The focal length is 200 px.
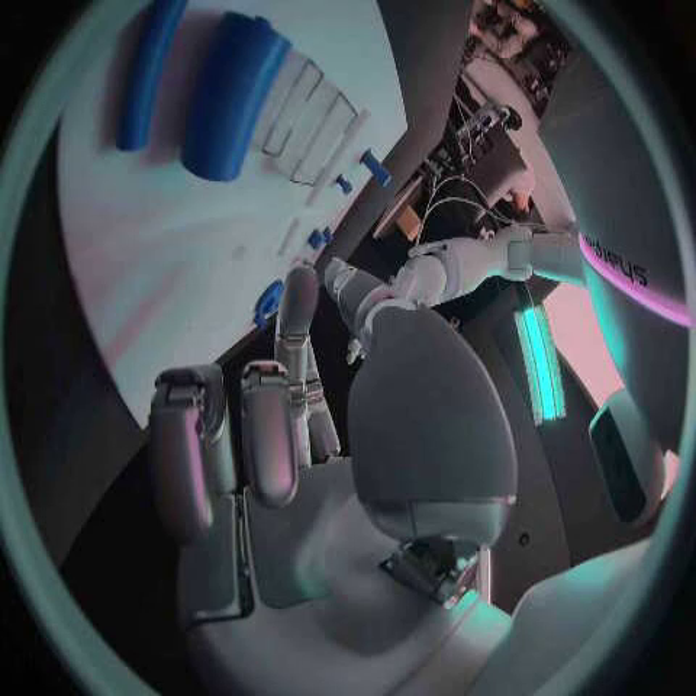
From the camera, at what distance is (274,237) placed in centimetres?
20.3

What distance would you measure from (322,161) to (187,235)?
0.119m

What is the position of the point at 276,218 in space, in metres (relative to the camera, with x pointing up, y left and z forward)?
(0.108, 0.069, 0.180)

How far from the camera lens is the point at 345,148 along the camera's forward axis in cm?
17.0

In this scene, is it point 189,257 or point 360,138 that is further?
point 360,138

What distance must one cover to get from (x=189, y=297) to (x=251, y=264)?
0.081m

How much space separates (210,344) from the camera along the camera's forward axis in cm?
24.1

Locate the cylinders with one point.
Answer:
(239, 74)

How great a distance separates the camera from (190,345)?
18.9 centimetres

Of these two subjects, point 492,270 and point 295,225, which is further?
point 492,270

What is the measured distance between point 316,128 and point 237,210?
0.262ft

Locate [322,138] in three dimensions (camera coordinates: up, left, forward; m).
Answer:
(0.131, 0.016, 0.120)

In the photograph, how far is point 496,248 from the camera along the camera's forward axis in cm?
37.0

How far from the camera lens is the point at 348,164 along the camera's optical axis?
0.661 feet

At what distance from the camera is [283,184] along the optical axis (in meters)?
0.151

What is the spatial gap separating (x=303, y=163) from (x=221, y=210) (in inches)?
2.75

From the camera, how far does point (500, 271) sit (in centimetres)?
38.0

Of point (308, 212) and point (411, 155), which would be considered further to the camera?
point (411, 155)
